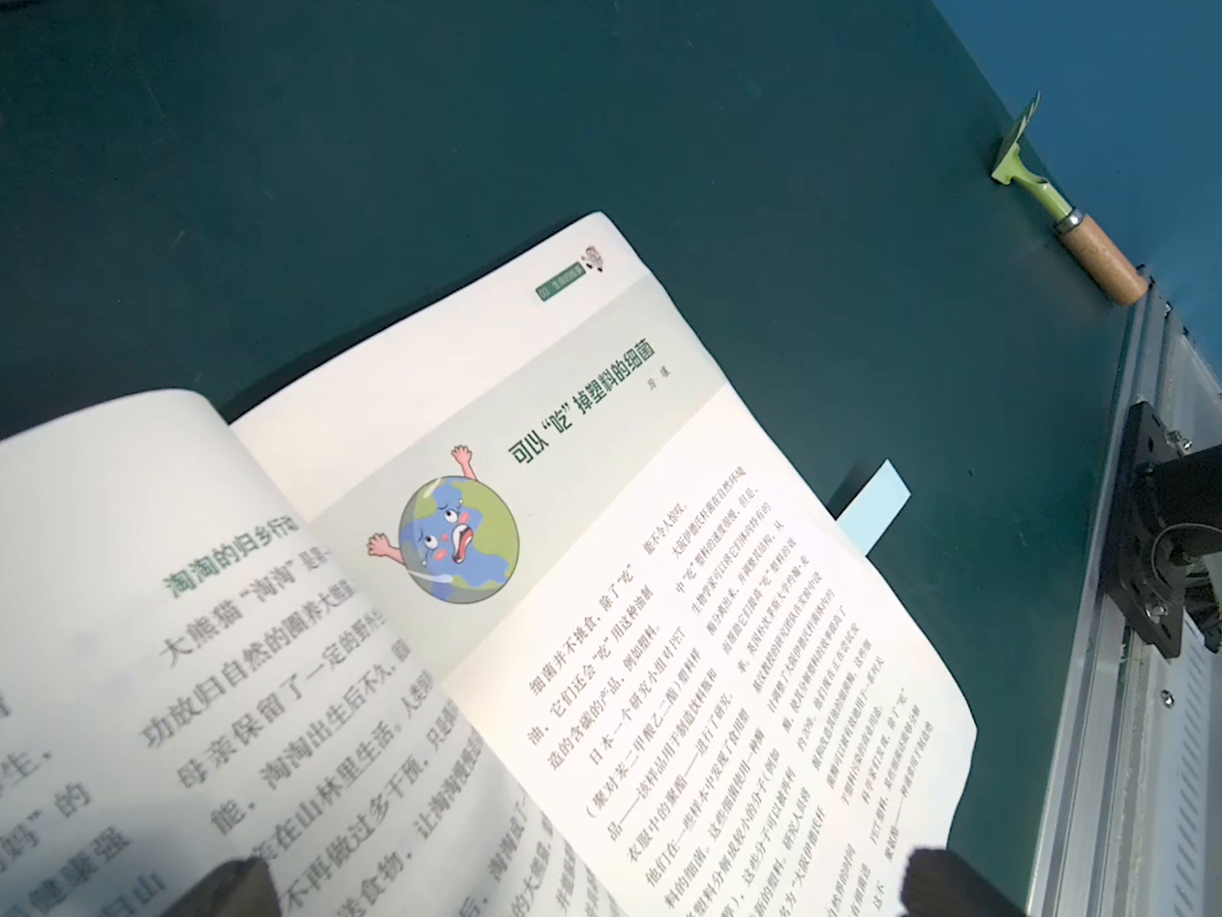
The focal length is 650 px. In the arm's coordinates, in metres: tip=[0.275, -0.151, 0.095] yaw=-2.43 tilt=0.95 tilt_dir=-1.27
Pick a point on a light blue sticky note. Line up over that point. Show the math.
Light blue sticky note: pixel (883, 497)
Where the gripper would land: (474, 811)
Offset right in the picture ≈ 0.191 m
Offset up in the picture ≈ 0.105 m
Picture right, in the arm's axes = (cos(yaw), sin(yaw)) = (cos(-2.43), sin(-2.43)) = (-0.757, -0.653)
Picture up, in the arm's axes = (-sin(yaw), cos(yaw)) = (0.653, -0.757)
Move = offset right × picture right + offset up × picture up = 0.191 × (-0.757, -0.653) + 0.105 × (0.653, -0.757) = (-0.076, -0.204) m
Goal = tip + move = (0.275, -0.151) + (-0.076, -0.204) = (0.199, -0.355) m
Distance to move = √((-0.076)² + (-0.204)²) = 0.218 m
Lined up already (within 0.02 m)? 0.218 ≥ 0.02, so no
